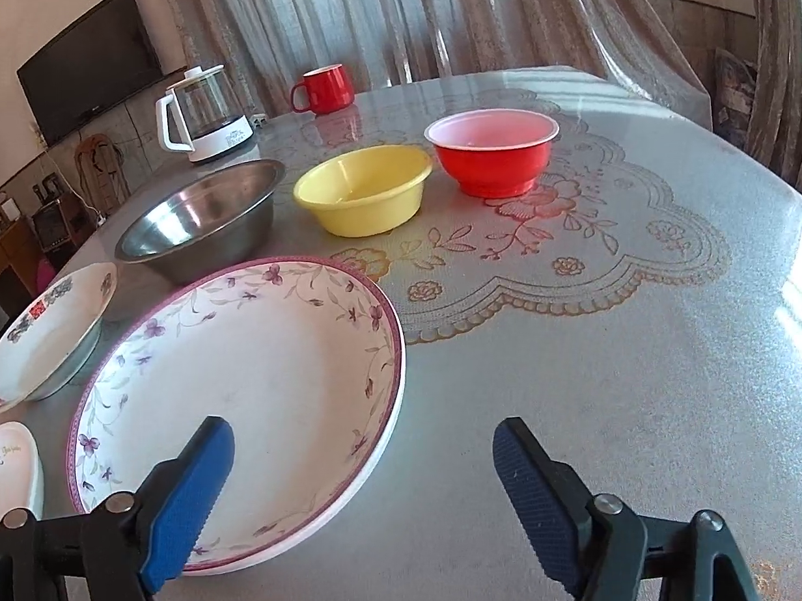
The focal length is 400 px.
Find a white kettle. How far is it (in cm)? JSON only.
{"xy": [209, 118], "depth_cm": 63.2}
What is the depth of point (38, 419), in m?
0.246
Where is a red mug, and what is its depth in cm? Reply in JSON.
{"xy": [329, 89], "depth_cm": 66.6}
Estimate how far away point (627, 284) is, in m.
0.203
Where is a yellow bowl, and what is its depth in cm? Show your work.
Location: (347, 209)
Endpoints: (305, 207), (426, 177)
Span in pixels = √((426 - 305)² + (207 - 177)²) = 125 px
Actual span ≈ 9.2 cm
Distance from the camera = focal length · actual span / span in pixels = 400 · 9.2 / 125 = 29.4 cm
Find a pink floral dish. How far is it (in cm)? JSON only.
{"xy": [286, 348], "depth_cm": 23.2}
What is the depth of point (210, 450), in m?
0.093
